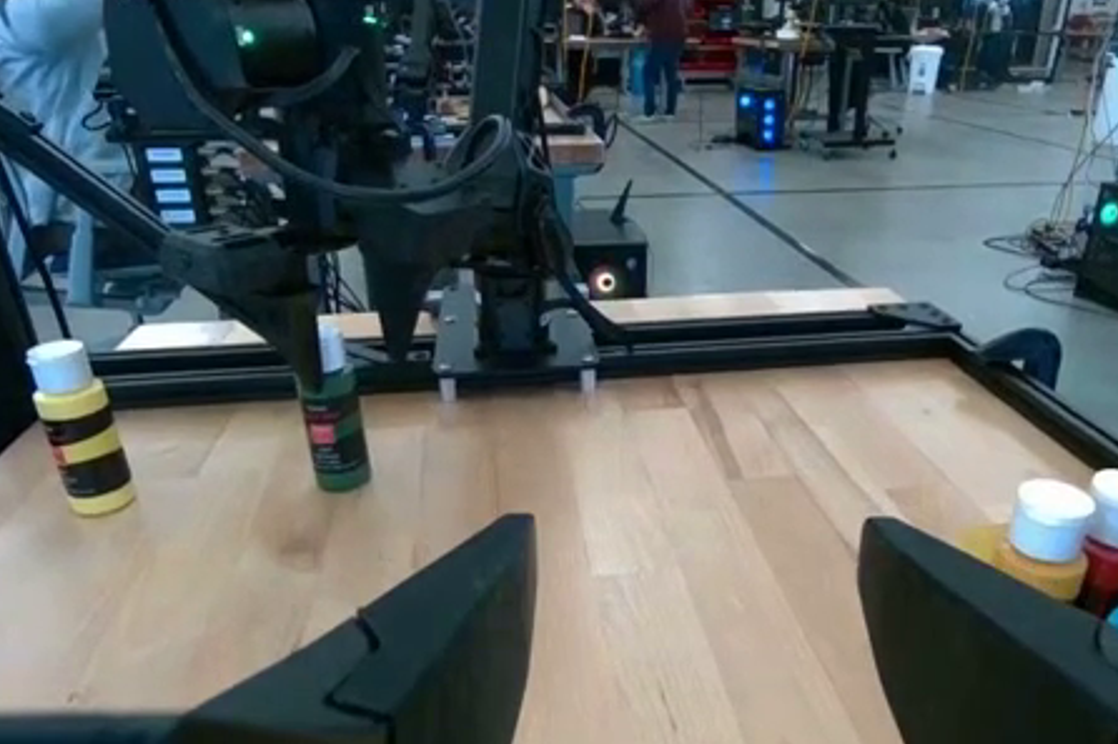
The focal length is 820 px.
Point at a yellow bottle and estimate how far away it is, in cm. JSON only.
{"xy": [68, 402], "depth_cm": 44.4}
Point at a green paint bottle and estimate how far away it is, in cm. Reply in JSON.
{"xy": [329, 404], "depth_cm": 47.4}
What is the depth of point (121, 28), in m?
0.36
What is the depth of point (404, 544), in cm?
45.2
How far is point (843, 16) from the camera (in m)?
5.48
